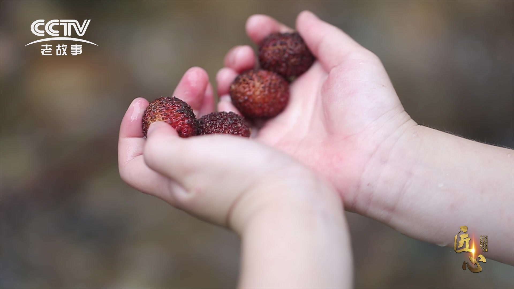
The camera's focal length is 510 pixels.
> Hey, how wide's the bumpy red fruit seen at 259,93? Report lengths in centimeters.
Best guess: 2.6 cm.
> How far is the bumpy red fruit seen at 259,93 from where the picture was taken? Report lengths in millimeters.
Roughly 224 mm from the viewpoint.
